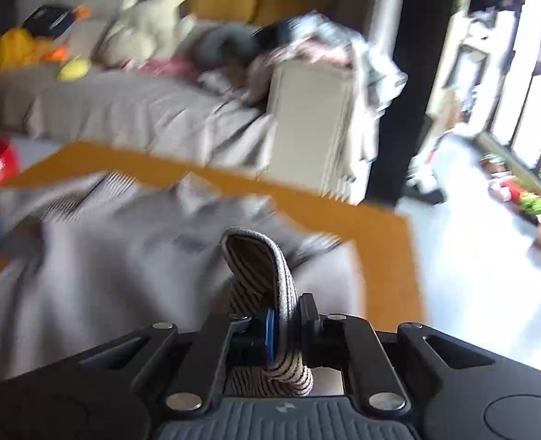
How far is pixel x=109, y=59 away from pixel x=191, y=229, in cm?
Answer: Around 165.2 centimetres.
Would pixel x=172, y=306 be farther from the viewpoint than pixel x=255, y=62?
Answer: no
please estimate depth for pixel x=191, y=229
(in cm)
Answer: Approximately 34.6 centimetres.
Which is the closer of the two, pixel x=416, y=9 or pixel x=238, y=213?
Answer: That's pixel x=238, y=213.
Hey, which is nearer the camera, pixel x=109, y=59 or pixel x=295, y=208?
Answer: Pixel x=295, y=208, by the look of it.
From pixel x=255, y=62, how far is pixel x=172, y=306, in cm?
Answer: 101.6 centimetres or so.
